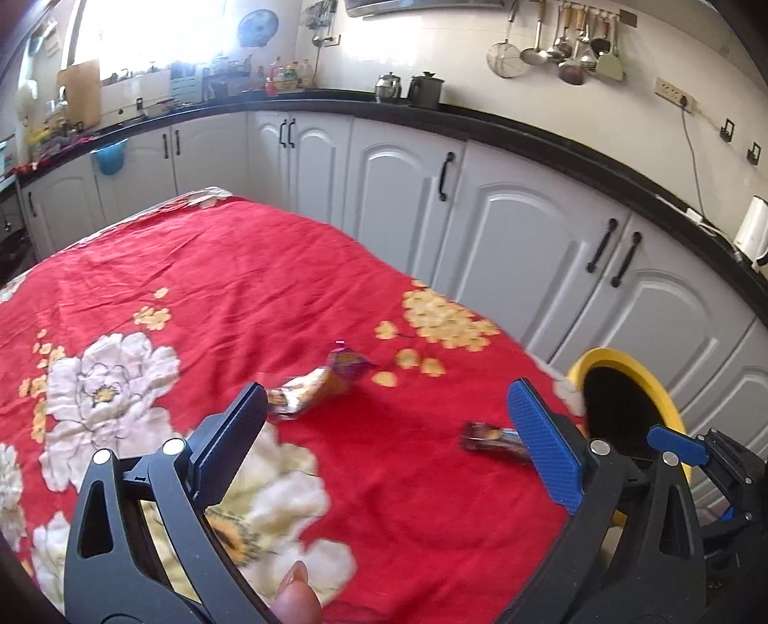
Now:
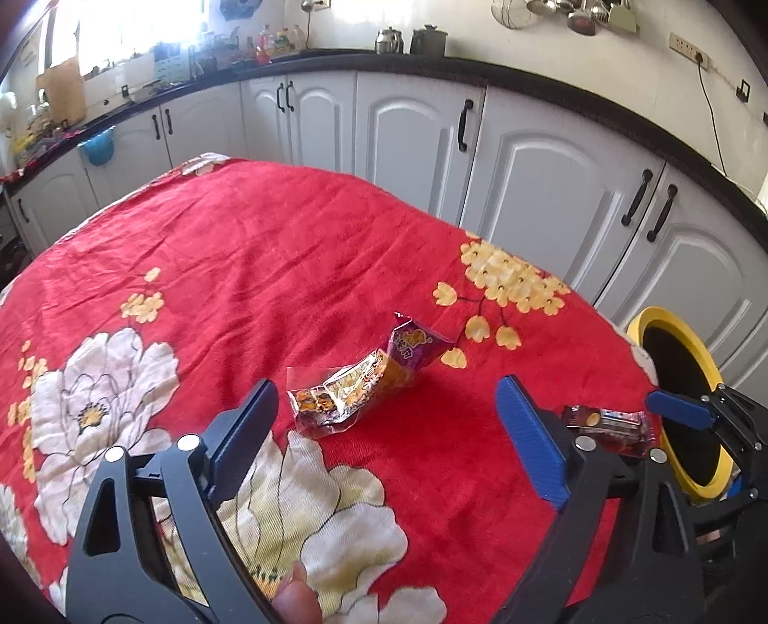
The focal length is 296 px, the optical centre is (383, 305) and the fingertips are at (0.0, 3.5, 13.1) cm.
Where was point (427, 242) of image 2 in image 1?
[379, 288]
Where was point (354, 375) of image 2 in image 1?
[304, 382]
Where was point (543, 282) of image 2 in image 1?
[472, 325]
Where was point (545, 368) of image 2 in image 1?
[460, 393]
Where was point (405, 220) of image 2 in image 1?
[365, 269]
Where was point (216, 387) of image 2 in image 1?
[207, 381]
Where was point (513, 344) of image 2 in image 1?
[436, 372]
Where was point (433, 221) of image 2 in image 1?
[389, 270]
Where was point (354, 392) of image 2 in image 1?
[304, 394]
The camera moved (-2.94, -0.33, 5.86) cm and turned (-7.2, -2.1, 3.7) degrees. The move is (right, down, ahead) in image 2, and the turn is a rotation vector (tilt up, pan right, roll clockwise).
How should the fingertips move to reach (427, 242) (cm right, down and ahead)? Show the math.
Same point in image 1: (379, 288)
Lens distortion: small
With the camera's turn undone = (379, 288) rotated by (7.2, 2.1, -3.7) degrees = (388, 250)
Parallax in x = 388 - 427 = -39 px
Pixels from centre = 388 - 383 = 5 px
Depth = (focal length × move right - pixels from centre × move ahead) / parallax = (296 × (-2.94) - 5 × 5.86) / (-39) = (-870.24 - 29.3) / (-39) = -899.54 / (-39) = 23.1 cm
Right of the camera = (x - centre x) × depth / focal length = (427 - 383) × 23.1 / 296 = 3.4 cm
Down from the camera = (y - centre y) × depth / focal length = (242 - 305) × 23.1 / 296 = -4.9 cm
Offset = (right, down, depth) - fingertips = (3.4, -4.9, 23.1) - (0.0, 3.5, 13.1) = (3.4, -8.4, 10.0) cm
If I closed now, would that point be between the fingertips? no
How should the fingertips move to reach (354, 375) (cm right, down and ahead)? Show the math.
Same point in image 1: (304, 382)
Lens distortion: too large to triangulate
Estimated depth ≈ 14.2 cm
Right of the camera = (x - centre x) × depth / focal length = (354 - 383) × 14.2 / 296 = -1.4 cm
Down from the camera = (y - centre y) × depth / focal length = (375 - 305) × 14.2 / 296 = 3.4 cm
Offset = (right, down, depth) - fingertips = (-1.4, 3.4, 14.2) - (0.0, 3.5, 13.1) = (-1.4, -0.1, 1.1) cm
If I closed now, would that point be between the fingertips? maybe
